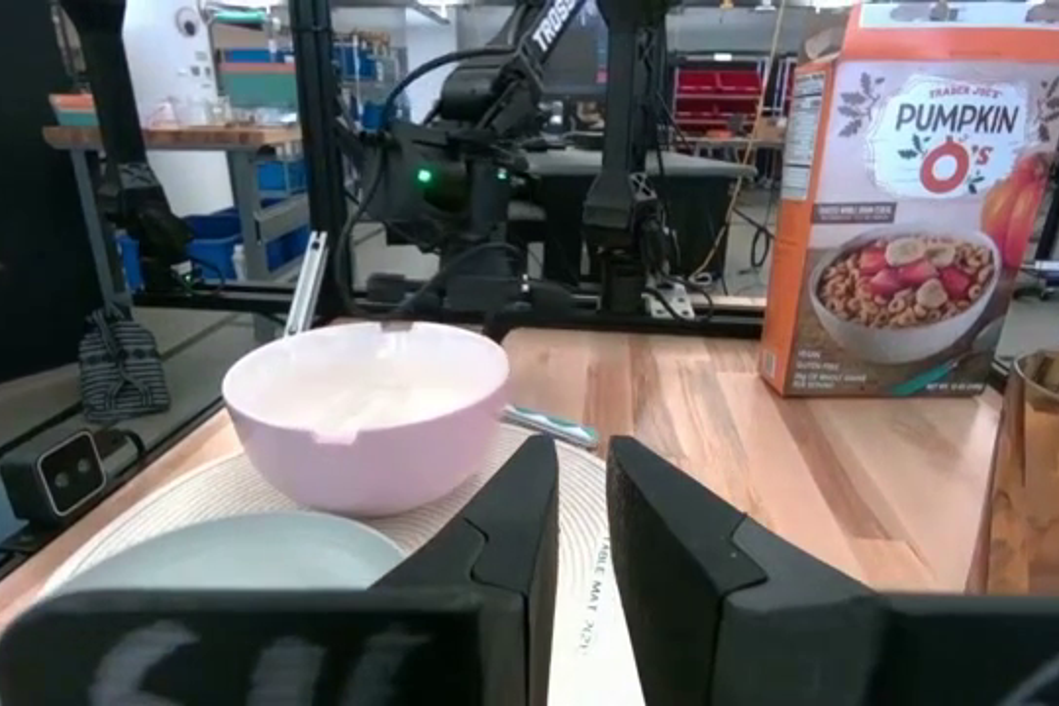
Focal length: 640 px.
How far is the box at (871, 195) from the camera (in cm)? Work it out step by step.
Real size ≈ 21.6 cm
Edge pixels: (782, 185), (1035, 214)
Apparent size = √((1035 − 782)² + (214 − 185)²) = 255 px
Depth = focal length × real size / apparent size = 640 × 21.6 / 255 = 54.2 cm
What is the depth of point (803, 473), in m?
0.491
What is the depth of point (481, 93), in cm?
51.3
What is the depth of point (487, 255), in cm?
53.6
